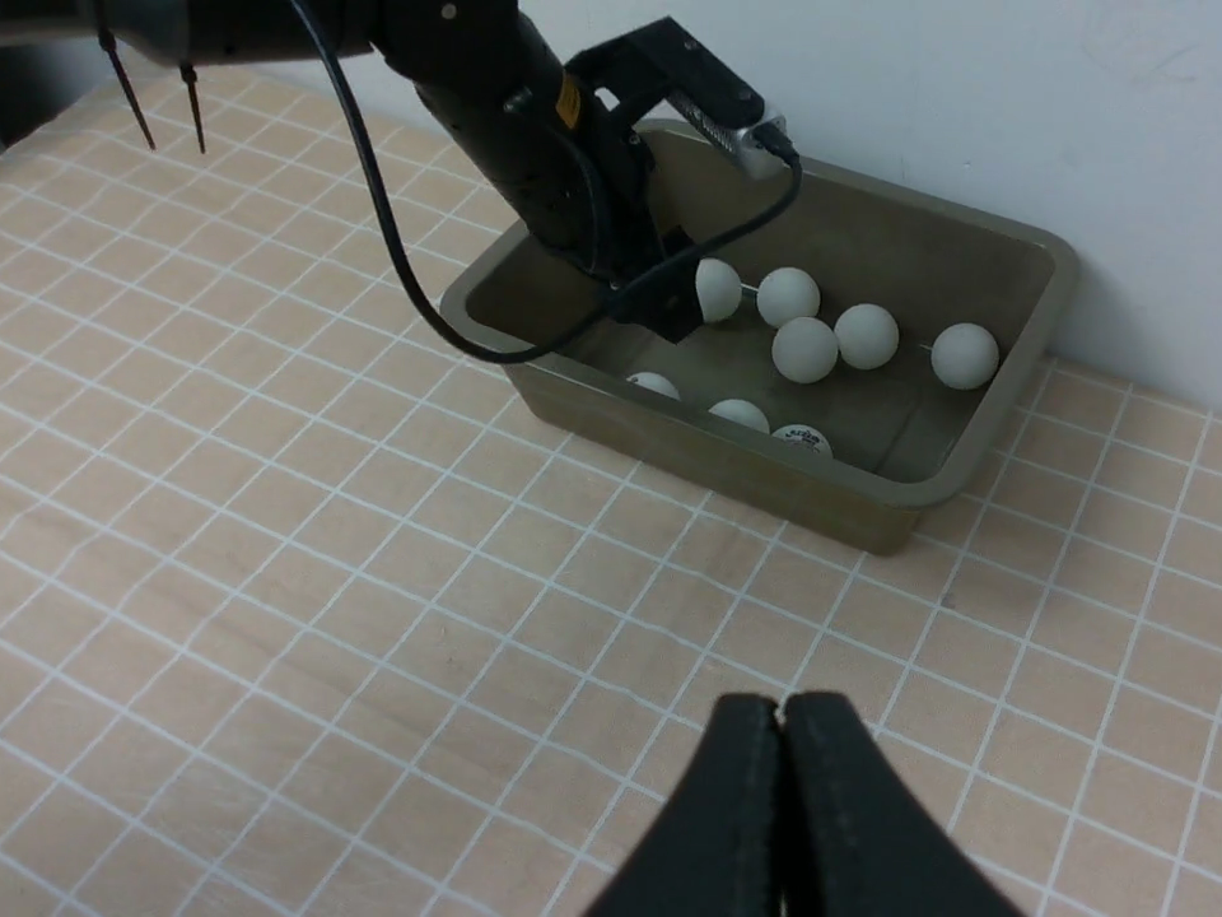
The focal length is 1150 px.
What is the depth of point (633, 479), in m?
0.669
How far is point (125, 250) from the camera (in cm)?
81.0
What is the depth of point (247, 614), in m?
0.613
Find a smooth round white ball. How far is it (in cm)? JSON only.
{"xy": [805, 341], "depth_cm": 69.4}
